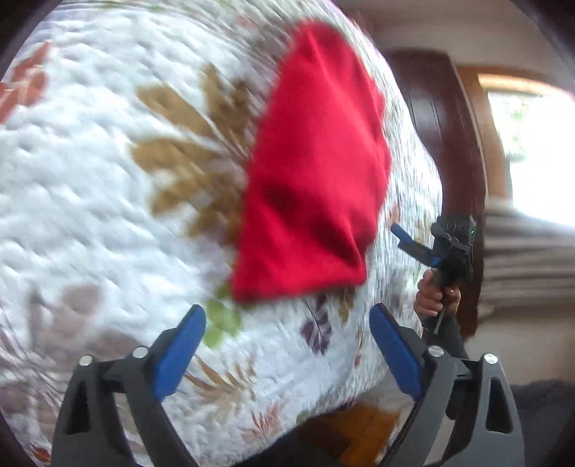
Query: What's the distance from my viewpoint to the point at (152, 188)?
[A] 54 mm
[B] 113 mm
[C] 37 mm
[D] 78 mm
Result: B
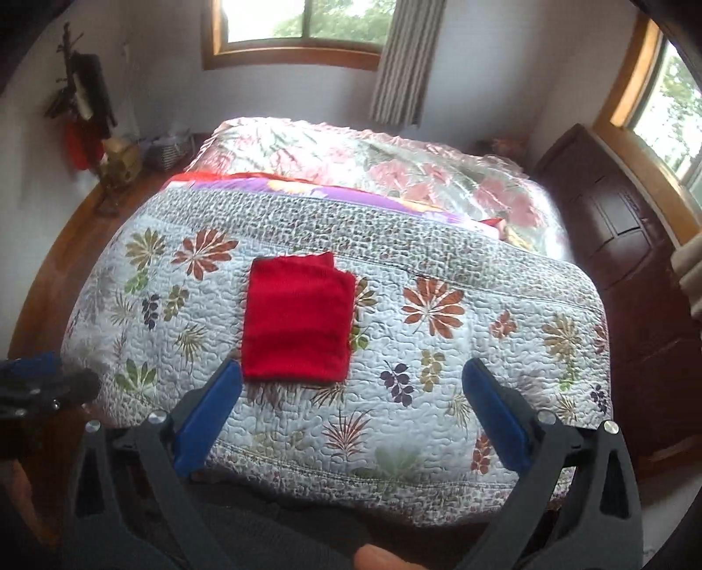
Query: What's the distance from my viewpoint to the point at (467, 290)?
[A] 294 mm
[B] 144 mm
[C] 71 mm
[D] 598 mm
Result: D
